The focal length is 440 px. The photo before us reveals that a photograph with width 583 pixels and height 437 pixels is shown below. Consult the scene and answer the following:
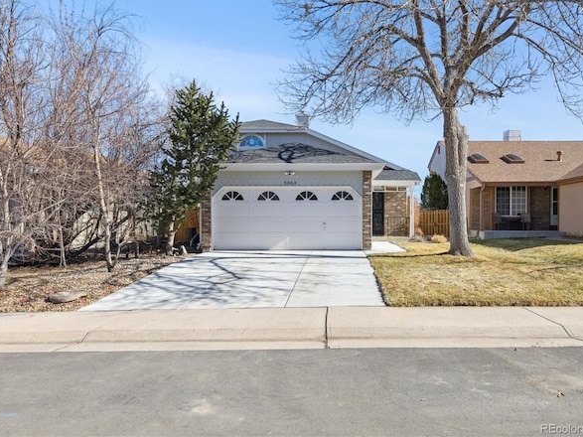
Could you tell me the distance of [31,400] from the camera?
4279 mm

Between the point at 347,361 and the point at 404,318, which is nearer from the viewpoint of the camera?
the point at 347,361

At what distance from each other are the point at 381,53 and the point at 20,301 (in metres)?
10.5

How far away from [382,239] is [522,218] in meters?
7.46

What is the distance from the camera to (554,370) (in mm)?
4850

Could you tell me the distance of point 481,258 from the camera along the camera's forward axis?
1267 centimetres

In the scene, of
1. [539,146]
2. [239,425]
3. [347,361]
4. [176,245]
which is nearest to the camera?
[239,425]

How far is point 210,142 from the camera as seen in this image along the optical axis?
45.5 ft

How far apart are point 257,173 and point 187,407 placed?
1213cm

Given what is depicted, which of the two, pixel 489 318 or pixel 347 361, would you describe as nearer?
pixel 347 361

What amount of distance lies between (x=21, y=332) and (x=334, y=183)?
11.0m

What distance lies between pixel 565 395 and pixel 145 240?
49.3 ft

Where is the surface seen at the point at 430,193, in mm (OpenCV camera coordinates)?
(8602, -1565, 27543)

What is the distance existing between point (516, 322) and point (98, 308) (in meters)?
7.08

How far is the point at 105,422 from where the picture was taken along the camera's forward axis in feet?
12.4

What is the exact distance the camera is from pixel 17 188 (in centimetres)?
821

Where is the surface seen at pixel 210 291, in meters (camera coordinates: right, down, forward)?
(-1.72, 1.54, 9.35)

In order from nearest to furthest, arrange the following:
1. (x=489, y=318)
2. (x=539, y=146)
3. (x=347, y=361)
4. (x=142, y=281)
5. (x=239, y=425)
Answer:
(x=239, y=425), (x=347, y=361), (x=489, y=318), (x=142, y=281), (x=539, y=146)

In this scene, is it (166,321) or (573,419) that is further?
(166,321)

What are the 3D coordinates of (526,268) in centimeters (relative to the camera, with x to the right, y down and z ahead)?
(576, 123, 1092)

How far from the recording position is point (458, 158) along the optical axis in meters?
13.2

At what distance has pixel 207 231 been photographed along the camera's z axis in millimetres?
15681

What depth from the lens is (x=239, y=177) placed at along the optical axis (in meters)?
15.8
